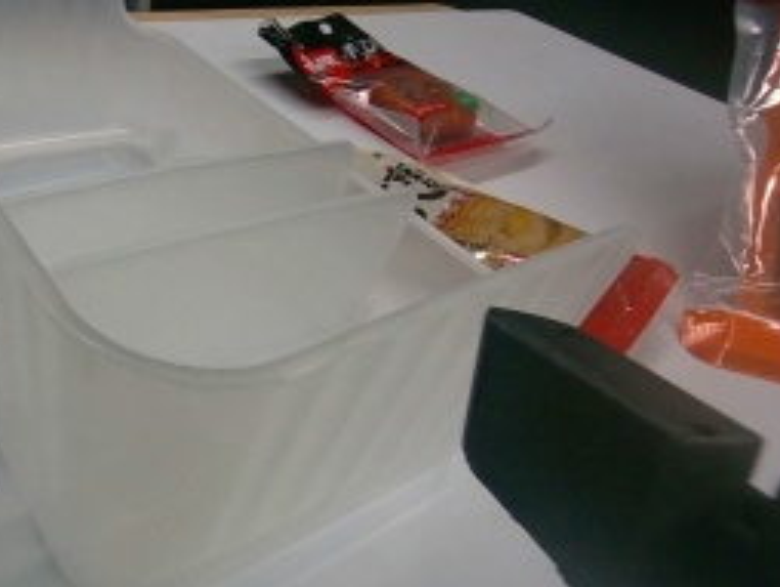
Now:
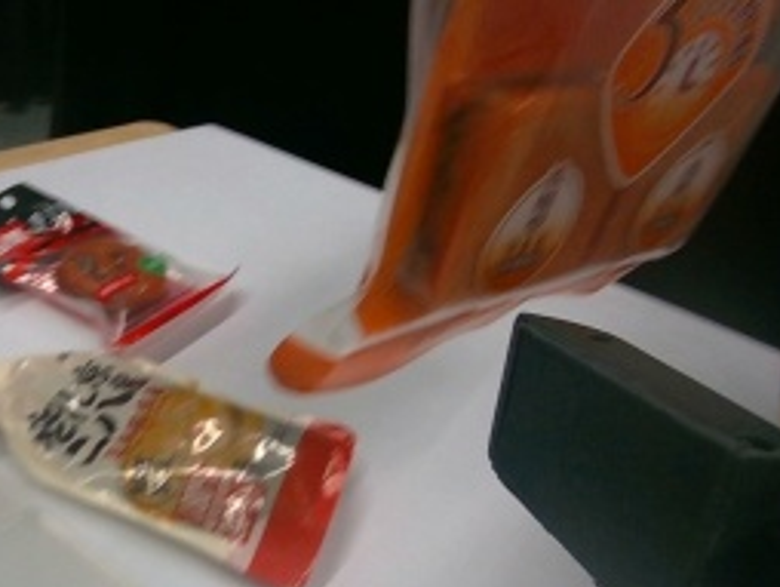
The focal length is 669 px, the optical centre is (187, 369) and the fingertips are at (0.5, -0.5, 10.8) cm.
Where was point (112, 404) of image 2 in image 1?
[424, 198]
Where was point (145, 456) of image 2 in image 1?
[460, 238]
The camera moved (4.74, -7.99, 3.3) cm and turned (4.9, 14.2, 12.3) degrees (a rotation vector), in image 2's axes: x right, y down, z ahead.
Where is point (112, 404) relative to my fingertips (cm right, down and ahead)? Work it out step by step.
Match in image 1: (424, 198)
Lens distortion: small
Corrected for the turn = (424, 198) rotated by (-4.9, -14.2, -12.3) degrees = (215, 238)
Disparity in y = 238 − 404 = -166 px
Pixels from centre = 238 − 369 = -131 px
Depth = (focal length × move down − pixels from centre × move ahead) / disparity = (669 × (-7.99) − (-131) × 3.3) / (-166) = (-5345.31 − (-432.3)) / (-166) = -4913.01 / (-166) = 29.6 cm
Right of the camera = (x − centre x) × depth / focal length = (112 − 187) × 29.6 / 669 = -3.3 cm
Down from the camera = (y − centre y) × depth / focal length = (404 − 369) × 29.6 / 669 = 1.5 cm
Offset = (right, down, depth) − fingertips = (-3.3, 1.5, 29.6) − (0.5, -0.5, 10.8) = (-3.8, 2.0, 18.8) cm
Between the fingers? no
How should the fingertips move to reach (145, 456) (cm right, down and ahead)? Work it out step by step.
Match in image 1: (460, 238)
Lens distortion: small
Corrected for the turn = (460, 238) rotated by (-4.9, -14.2, -12.3) degrees = (255, 269)
Disparity in y = 269 − 456 = -187 px
Pixels from centre = 269 − 369 = -100 px
Depth = (focal length × move down − pixels from centre × move ahead) / disparity = (669 × (-7.99) − (-100) × 3.3) / (-187) = (-5345.31 − (-330)) / (-187) = -5015.31 / (-187) = 26.8 cm
Right of the camera = (x − centre x) × depth / focal length = (145 − 187) × 26.8 / 669 = -1.7 cm
Down from the camera = (y − centre y) × depth / focal length = (456 − 369) × 26.8 / 669 = 3.5 cm
Offset = (right, down, depth) − fingertips = (-1.7, 3.5, 26.8) − (0.5, -0.5, 10.8) = (-2.2, 4.0, 16.0) cm
Between the fingers? no
